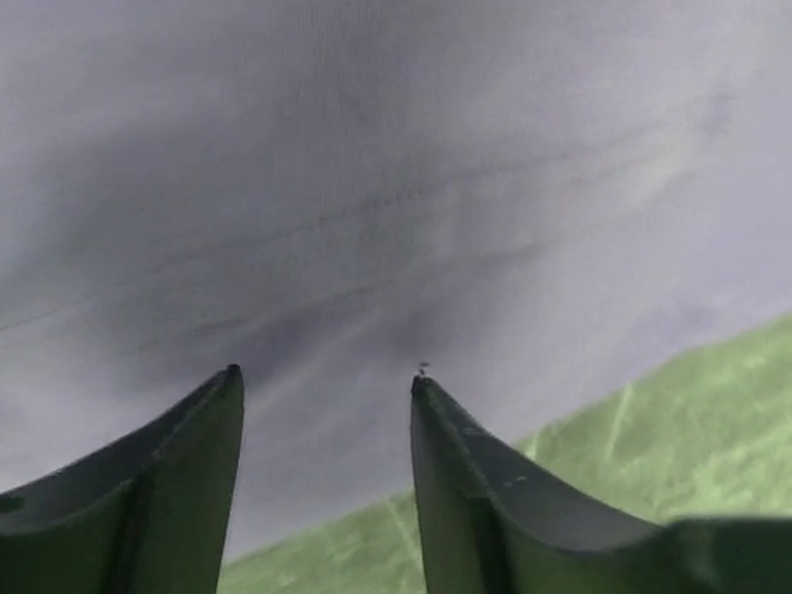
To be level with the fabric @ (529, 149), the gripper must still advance 5.4cm.
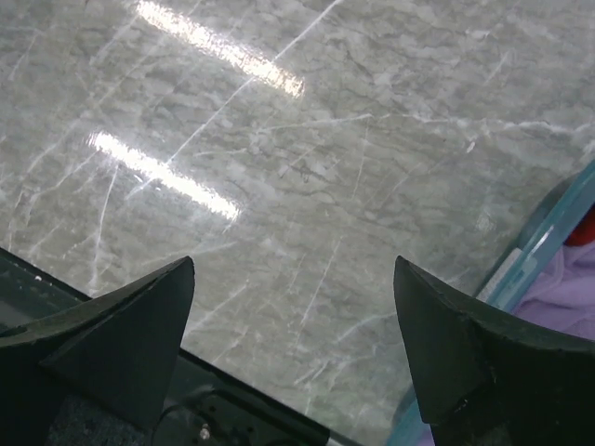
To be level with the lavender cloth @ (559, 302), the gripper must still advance 3.3cm.
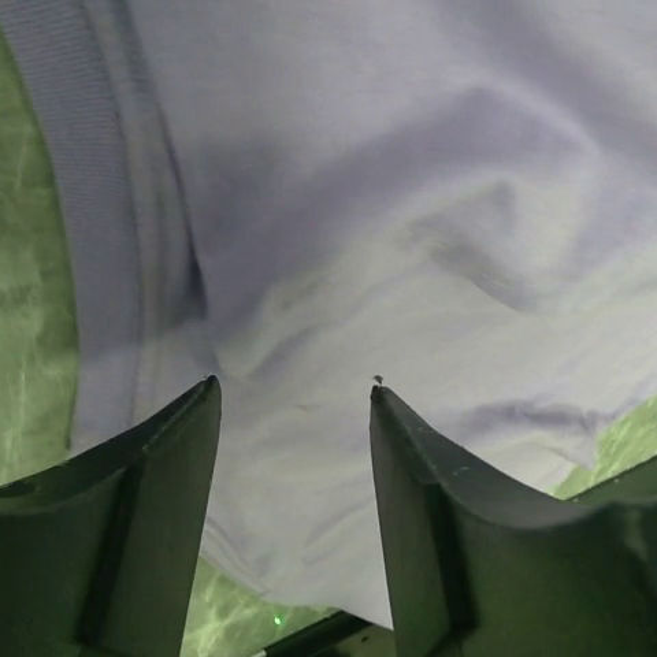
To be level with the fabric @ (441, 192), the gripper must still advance 8.0cm.
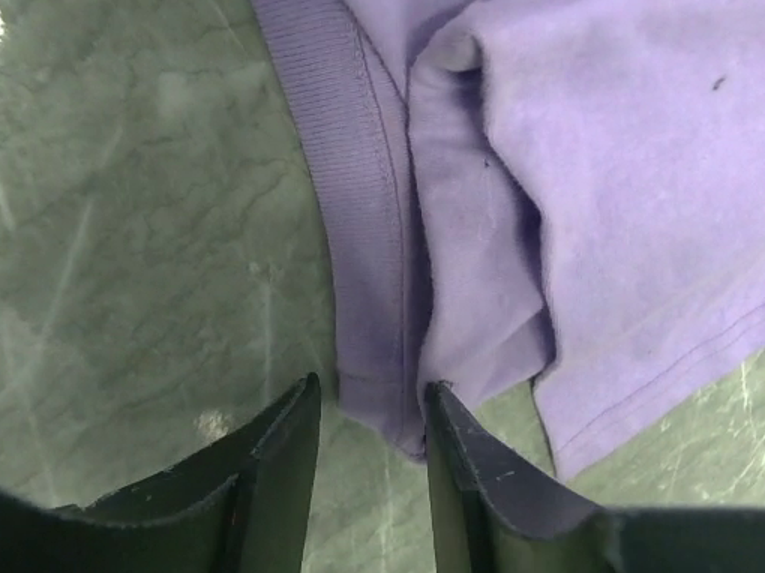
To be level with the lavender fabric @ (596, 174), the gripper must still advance 2.9cm.
